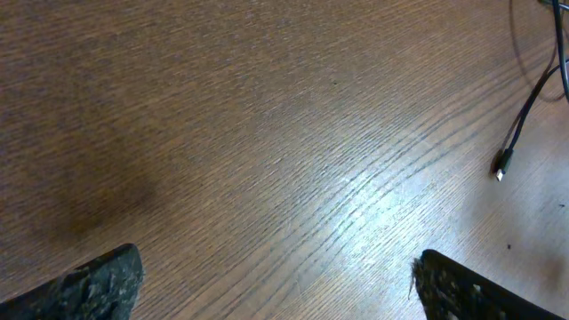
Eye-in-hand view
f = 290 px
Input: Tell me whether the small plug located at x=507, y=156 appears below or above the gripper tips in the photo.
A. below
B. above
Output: B.
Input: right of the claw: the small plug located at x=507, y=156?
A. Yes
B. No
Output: A.
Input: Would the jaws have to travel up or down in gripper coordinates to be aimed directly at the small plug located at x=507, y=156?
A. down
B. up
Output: A.
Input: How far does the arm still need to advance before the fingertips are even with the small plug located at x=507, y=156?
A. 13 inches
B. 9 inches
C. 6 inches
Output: C.
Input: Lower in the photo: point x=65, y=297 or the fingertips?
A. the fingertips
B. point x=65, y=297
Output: B.
